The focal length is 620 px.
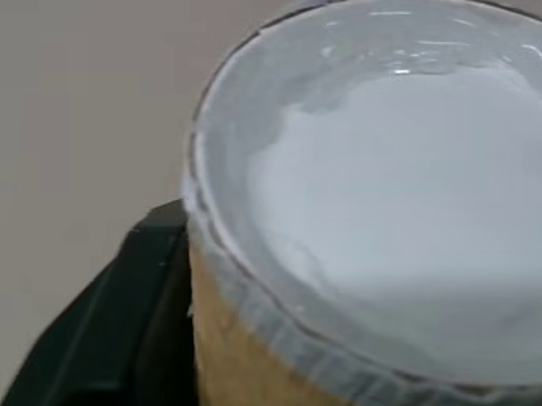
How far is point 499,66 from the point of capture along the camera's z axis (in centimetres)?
7.2

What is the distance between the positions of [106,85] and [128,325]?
12.8cm

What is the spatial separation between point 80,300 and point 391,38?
0.046 meters

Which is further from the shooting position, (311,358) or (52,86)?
(52,86)

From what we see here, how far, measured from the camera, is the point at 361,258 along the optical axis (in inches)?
2.39

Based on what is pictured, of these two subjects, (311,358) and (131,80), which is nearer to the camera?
(311,358)

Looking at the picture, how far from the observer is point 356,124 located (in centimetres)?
6.8

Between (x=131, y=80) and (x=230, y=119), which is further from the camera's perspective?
(x=131, y=80)

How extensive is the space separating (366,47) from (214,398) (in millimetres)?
43

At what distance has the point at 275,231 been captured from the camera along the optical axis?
6.1 cm

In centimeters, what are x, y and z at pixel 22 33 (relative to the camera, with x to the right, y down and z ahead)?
(-7.6, -5.3, 19.7)

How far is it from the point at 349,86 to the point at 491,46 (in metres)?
0.018

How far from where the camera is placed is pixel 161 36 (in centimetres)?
19.7

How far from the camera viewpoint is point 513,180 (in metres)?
0.065

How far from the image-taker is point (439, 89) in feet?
0.230

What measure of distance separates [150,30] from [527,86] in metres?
0.151

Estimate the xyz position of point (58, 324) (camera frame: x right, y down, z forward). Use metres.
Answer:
(-0.022, 0.013, 0.068)

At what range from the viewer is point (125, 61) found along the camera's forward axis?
189 mm

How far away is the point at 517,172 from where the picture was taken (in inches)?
2.55

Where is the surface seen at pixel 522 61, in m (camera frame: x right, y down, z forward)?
(0.030, -0.017, 0.071)
